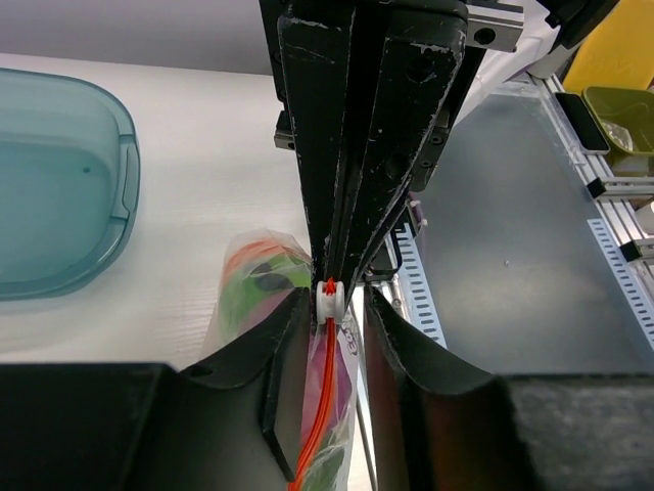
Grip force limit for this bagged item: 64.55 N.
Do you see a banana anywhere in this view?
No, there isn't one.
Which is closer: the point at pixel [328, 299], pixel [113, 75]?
point at pixel [328, 299]
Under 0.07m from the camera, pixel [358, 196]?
Nope
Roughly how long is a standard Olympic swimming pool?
An Olympic swimming pool is 50 metres long.
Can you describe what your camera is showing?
Black gripper parts with an orange cord are in front of a clear bag of colourful items on a white surface, with a translucent teal container to the left and a grey panel to the right.
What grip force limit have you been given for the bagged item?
64.55 N
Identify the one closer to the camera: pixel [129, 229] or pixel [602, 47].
pixel [129, 229]
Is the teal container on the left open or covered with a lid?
It is open at the top.
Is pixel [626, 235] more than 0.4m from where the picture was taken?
Yep
